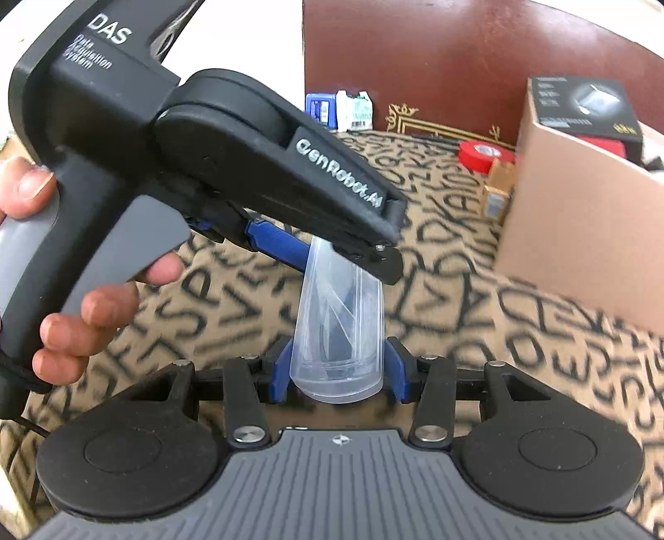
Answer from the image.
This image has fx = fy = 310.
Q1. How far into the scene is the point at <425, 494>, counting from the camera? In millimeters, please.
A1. around 40 millimeters

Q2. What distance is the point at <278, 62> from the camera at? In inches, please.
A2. around 18.7 inches

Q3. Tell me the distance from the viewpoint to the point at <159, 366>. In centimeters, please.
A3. around 15.2 centimeters

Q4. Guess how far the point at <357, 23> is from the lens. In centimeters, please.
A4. around 36.2 centimeters

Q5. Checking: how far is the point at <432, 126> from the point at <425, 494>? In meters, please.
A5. around 0.468 meters

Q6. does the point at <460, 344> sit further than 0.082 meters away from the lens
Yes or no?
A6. yes

